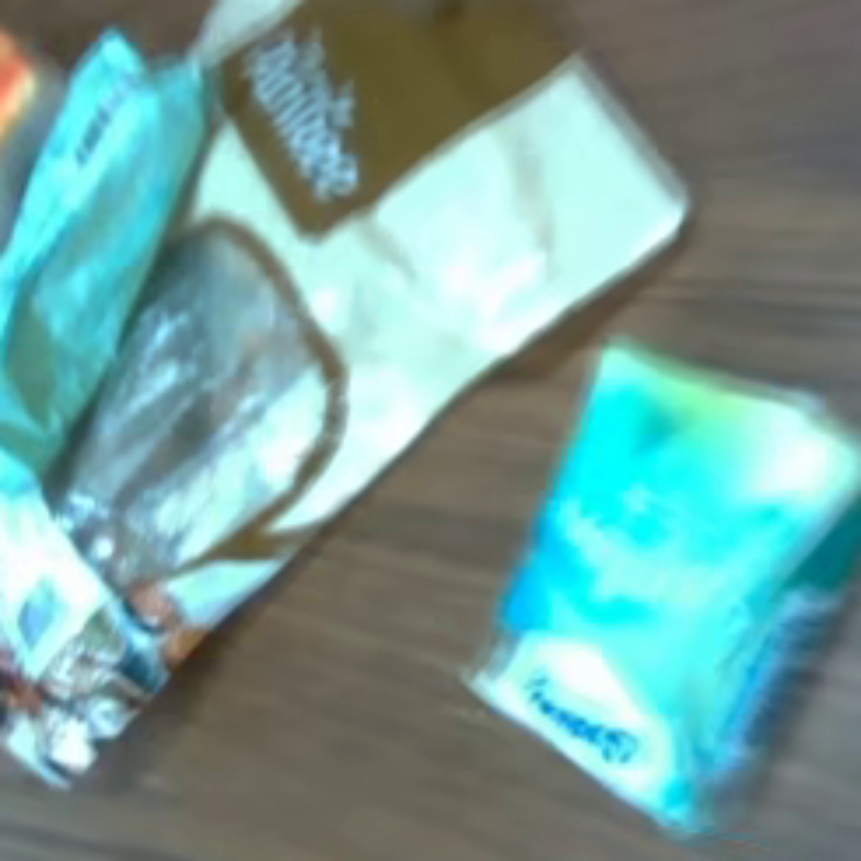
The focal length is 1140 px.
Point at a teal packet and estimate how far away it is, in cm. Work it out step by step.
Position in the image: (722, 495)
Endpoints: (578, 761), (768, 394)
Span in the image = √((768 - 578)² + (761 - 394)²) = 413 px
Actual span ≈ 7.1 cm
Distance from the camera = focal length · actual span / span in the image = 1140 · 7.1 / 413 = 19.6 cm
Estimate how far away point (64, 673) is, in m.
0.30
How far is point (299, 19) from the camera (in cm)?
26.8
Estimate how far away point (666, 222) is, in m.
0.21
